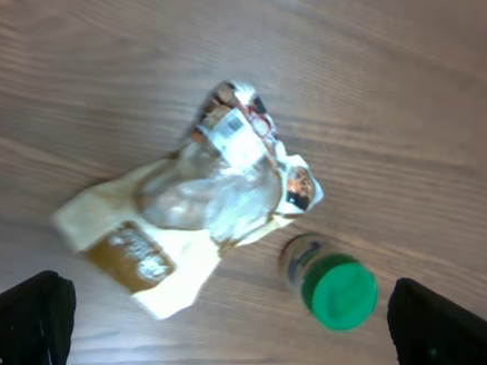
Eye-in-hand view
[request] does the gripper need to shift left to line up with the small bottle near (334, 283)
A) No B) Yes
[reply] A
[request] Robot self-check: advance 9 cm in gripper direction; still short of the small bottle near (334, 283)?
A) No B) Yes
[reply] B
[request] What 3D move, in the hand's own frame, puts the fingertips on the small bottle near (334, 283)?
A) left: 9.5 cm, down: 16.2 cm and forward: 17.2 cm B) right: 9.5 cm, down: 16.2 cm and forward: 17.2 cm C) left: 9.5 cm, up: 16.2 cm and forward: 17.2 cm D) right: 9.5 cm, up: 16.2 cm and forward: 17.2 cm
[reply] B
